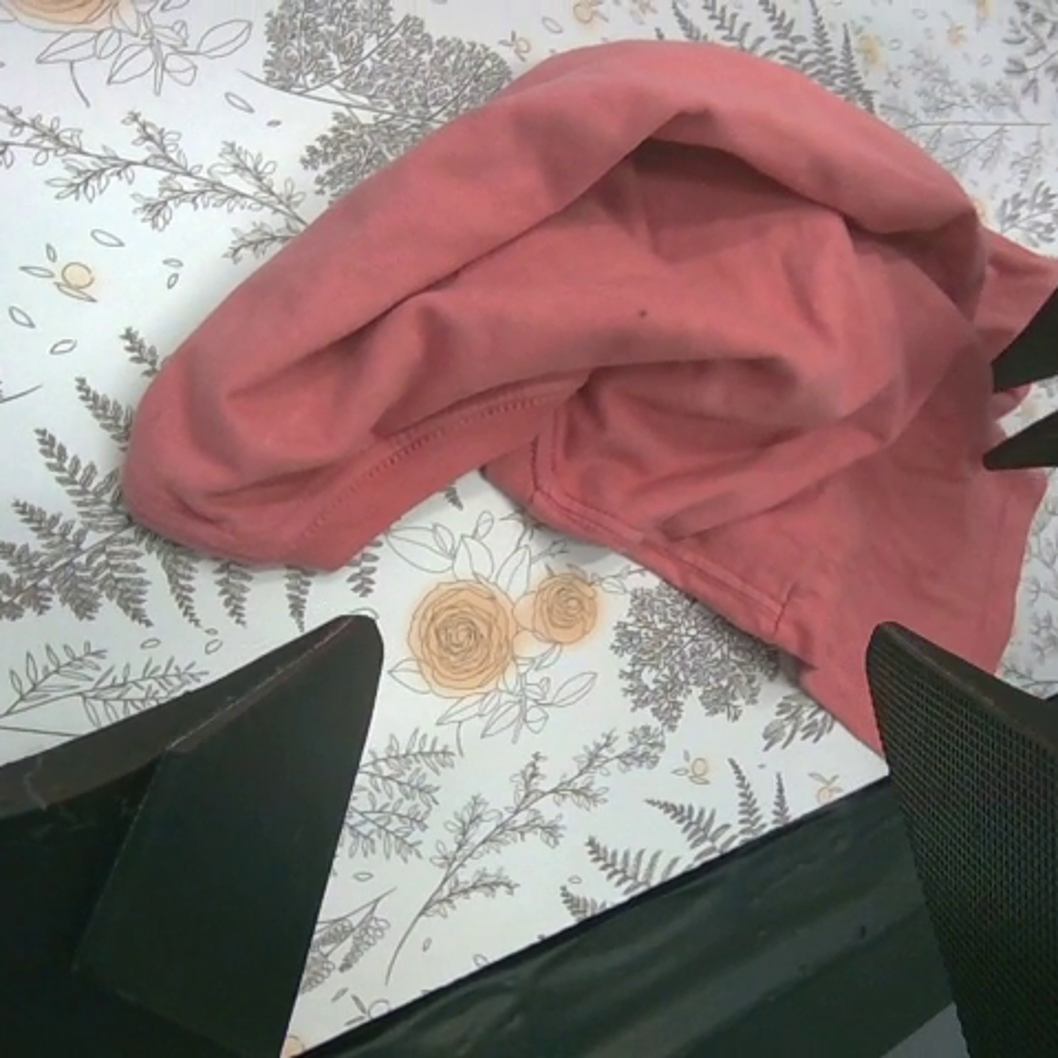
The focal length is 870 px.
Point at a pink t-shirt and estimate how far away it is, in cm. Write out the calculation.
Location: (673, 292)
Edge pixels: (570, 532), (710, 47)
Apparent size = √((710 - 570)² + (532 - 47)²) = 505 px
Real size ≈ 17.0 cm
Depth = focal length × real size / apparent size = 870 × 17.0 / 505 = 29.3 cm
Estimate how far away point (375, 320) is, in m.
0.254
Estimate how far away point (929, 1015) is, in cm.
41.7
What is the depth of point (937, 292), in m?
0.356
